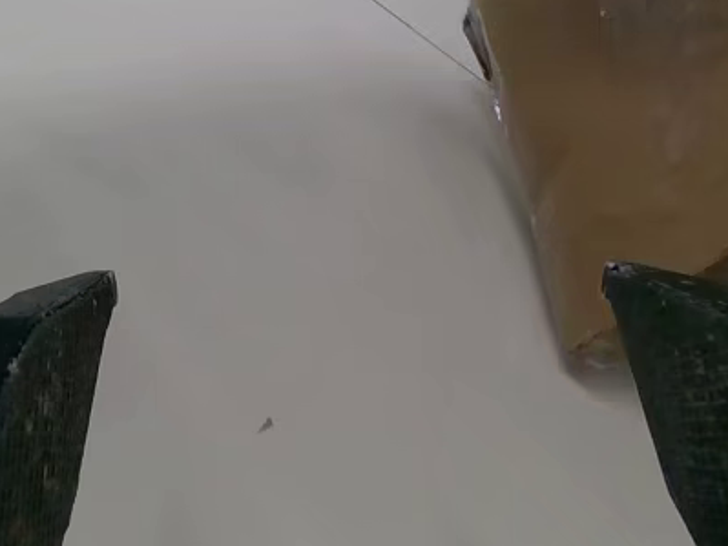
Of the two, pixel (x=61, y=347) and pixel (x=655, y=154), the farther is pixel (x=655, y=154).
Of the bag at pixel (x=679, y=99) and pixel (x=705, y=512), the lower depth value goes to pixel (x=705, y=512).
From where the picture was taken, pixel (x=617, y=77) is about 270 millimetres away.
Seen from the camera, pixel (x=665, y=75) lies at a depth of 254 millimetres.
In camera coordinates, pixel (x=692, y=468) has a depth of 86 millimetres.
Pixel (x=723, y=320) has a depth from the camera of 80 millimetres.
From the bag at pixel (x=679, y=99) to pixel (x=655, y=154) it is 19 millimetres.
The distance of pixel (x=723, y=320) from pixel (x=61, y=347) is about 72 millimetres.
